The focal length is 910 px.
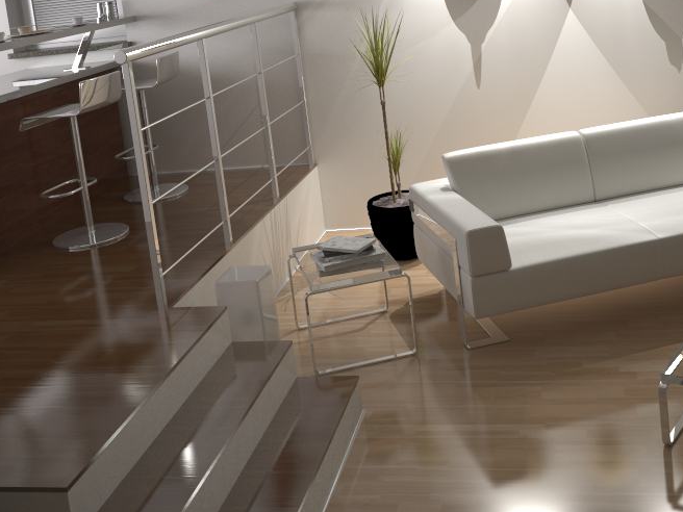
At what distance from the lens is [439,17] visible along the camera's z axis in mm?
5386

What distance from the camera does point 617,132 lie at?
180 inches

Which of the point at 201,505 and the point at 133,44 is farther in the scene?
the point at 133,44

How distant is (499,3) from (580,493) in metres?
3.14

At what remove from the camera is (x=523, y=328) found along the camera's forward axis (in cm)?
426

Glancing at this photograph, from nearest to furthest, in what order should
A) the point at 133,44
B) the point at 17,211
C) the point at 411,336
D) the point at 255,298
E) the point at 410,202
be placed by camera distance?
the point at 255,298 → the point at 411,336 → the point at 410,202 → the point at 17,211 → the point at 133,44

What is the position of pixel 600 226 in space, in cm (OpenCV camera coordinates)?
(118, -13, 420)

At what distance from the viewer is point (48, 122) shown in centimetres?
485

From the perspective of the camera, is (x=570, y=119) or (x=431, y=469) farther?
(x=570, y=119)

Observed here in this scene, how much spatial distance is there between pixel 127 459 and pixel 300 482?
536 mm

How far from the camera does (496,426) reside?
352cm

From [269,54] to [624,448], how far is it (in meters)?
3.42

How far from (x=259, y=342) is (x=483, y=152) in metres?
1.50

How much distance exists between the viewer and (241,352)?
368cm

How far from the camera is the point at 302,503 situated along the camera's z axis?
298cm

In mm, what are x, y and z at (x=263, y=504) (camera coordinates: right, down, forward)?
(-231, 731, 2995)

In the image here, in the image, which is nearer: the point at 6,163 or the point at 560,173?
the point at 560,173

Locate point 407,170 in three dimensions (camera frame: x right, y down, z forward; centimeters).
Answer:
(42, -53, 577)

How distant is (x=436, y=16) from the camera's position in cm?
539

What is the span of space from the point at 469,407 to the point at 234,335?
39.9 inches

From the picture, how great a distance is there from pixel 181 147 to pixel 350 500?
11.2ft

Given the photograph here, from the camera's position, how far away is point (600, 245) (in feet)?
13.2

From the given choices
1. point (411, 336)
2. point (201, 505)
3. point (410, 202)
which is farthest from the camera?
point (410, 202)
